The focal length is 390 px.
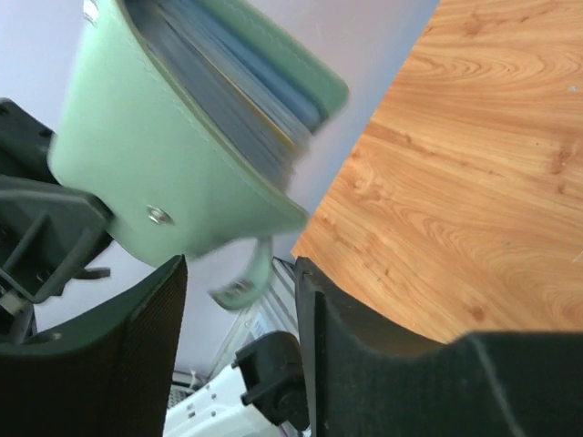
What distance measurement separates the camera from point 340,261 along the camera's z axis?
0.597 meters

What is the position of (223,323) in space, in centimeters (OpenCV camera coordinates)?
(-13.3, 20.5, 75.7)

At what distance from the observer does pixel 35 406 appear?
5.1cm

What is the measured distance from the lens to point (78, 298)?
62.7 cm

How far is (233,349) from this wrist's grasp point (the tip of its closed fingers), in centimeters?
64.2

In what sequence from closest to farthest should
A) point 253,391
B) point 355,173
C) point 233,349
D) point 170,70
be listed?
1. point 170,70
2. point 253,391
3. point 355,173
4. point 233,349

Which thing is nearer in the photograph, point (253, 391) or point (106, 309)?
point (106, 309)

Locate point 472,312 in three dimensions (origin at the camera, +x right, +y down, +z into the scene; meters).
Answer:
(0.181, 0.095, 0.410)

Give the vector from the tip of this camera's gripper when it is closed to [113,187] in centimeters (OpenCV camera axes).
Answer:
(-4.4, -3.0, -1.5)

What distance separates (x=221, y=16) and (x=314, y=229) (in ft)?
1.921

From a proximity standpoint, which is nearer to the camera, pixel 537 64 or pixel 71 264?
pixel 71 264

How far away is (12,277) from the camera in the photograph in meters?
0.179

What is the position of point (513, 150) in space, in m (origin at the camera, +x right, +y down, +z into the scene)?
(0.238, -0.073, 0.442)

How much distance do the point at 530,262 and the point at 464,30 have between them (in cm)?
35.9

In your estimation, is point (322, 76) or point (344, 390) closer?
point (344, 390)

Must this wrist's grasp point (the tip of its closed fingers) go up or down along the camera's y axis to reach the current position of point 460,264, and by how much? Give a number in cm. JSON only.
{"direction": "down", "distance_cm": 3.1}

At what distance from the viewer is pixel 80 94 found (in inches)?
4.28

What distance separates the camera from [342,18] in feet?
2.050

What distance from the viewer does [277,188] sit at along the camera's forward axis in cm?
10.5

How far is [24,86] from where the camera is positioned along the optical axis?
494mm

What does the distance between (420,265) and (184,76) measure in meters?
0.434

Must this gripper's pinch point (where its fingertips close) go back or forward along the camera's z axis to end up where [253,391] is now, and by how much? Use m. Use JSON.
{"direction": "forward", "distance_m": 0.243}

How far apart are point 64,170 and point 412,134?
514 mm

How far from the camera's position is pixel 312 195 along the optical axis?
717mm

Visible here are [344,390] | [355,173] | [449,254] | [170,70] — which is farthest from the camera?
[355,173]

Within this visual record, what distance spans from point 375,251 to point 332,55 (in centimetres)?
32.7
